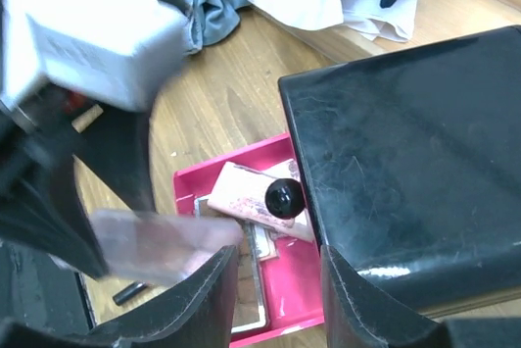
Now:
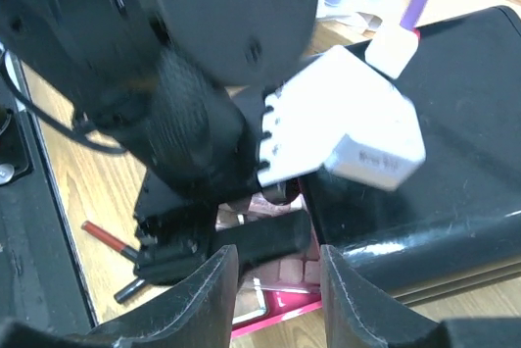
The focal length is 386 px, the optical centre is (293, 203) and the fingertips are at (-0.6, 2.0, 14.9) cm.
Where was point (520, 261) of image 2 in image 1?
out of view
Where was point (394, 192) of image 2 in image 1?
[401, 216]
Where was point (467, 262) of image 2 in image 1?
[472, 290]
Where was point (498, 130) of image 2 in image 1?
[510, 157]
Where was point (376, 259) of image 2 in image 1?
[380, 283]
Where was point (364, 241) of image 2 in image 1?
[369, 265]
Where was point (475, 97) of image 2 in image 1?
[488, 121]
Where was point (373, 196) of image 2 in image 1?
[380, 219]
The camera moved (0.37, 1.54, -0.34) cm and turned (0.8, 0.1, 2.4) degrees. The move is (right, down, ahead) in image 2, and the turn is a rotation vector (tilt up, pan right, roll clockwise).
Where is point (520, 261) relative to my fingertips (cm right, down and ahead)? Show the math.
Match in image 1: out of view, so can't triangulate
Depth: about 24.6 cm
Right of the camera = (x - centre x) * depth / focal length = (520 - 293) * 24.6 / 386 = 14.5 cm
Down from the camera = (y - centre y) * depth / focal length = (261 - 203) * 24.6 / 386 = 3.7 cm
Offset = (right, down, depth) - fingertips = (14.5, 3.7, 24.6) - (-0.6, 2.0, 14.9) = (15.1, 1.7, 9.7) cm
Between the fingers? no
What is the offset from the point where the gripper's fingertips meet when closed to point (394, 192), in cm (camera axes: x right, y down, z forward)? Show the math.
Match in image 1: (401, 216)
Lens distortion: small
Without the rotation = (401, 216) rotated by (-0.8, -0.1, -2.4) degrees = (401, 217)
Shift in y = 217 - 192 = 25 px
Pixels from centre = 217 - 203 = 14 px
Depth = (focal length * move down - pixels from centre * move ahead) / shift = (386 * 1.54 - 14 * (-0.34)) / 25 = (594.44 - (-4.76)) / 25 = 599.2 / 25 = 24.0 cm
Right of the camera = (x - centre x) * depth / focal length = (394 - 293) * 24.0 / 386 = 6.3 cm
Down from the camera = (y - centre y) * depth / focal length = (192 - 203) * 24.0 / 386 = -0.7 cm
Offset = (right, down, depth) - fingertips = (6.3, -0.7, 24.0) - (-0.6, 2.0, 14.9) = (6.9, -2.7, 9.1) cm
Between the fingers? no
